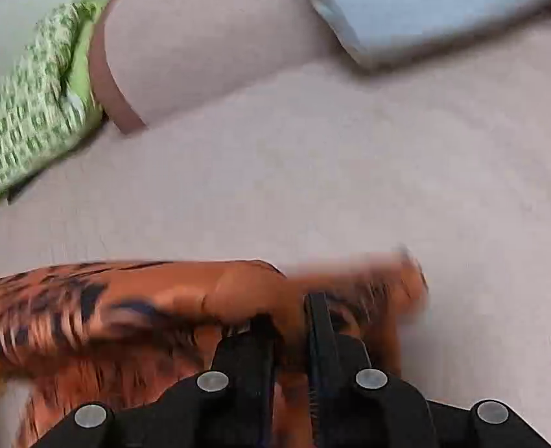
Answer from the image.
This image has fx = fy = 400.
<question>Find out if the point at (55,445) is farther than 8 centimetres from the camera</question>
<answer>No</answer>
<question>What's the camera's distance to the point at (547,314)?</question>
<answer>Maybe 20.5 centimetres.</answer>
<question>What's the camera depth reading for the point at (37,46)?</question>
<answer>Looks like 66.0 centimetres.</answer>
